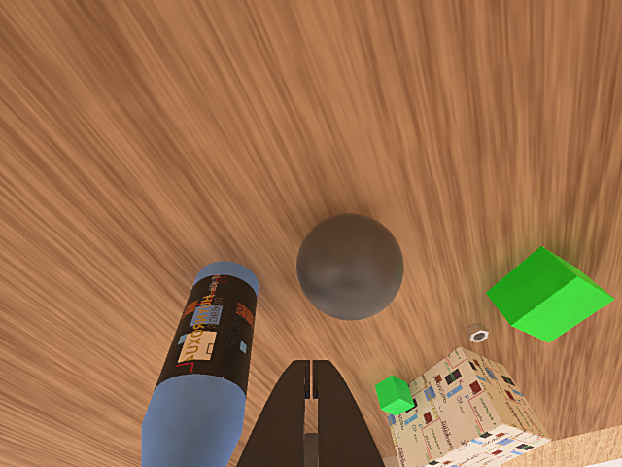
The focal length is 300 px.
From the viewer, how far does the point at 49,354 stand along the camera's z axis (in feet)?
0.878

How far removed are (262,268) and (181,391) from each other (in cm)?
10.3

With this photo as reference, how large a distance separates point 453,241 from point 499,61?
119mm

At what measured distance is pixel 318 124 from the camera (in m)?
0.173

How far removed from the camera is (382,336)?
0.285 meters

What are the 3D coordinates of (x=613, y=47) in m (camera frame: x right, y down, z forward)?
(0.163, -0.100, 0.161)

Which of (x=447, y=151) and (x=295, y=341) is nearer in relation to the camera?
(x=447, y=151)

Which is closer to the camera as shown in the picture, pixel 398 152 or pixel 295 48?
pixel 295 48

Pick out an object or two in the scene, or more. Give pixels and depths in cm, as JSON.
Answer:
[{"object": "nut", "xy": [476, 333], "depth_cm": 27.8}, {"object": "bottle", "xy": [204, 374], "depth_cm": 15.0}, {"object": "ball", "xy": [350, 267], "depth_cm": 15.7}, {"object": "cube", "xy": [394, 395], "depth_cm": 30.9}, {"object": "block", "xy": [547, 296], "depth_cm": 21.7}, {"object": "box", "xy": [465, 416], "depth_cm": 26.9}]

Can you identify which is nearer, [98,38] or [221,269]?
[98,38]

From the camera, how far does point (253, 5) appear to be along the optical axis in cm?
14.1

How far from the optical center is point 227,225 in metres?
0.206

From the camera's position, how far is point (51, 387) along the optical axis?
29.5 centimetres

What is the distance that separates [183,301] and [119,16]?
0.187 m

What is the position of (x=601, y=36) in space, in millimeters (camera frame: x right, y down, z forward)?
(153, -104, 158)

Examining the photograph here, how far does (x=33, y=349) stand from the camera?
0.862 feet

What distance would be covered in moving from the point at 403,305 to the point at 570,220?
0.457 feet

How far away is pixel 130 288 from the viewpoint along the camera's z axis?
0.760 feet
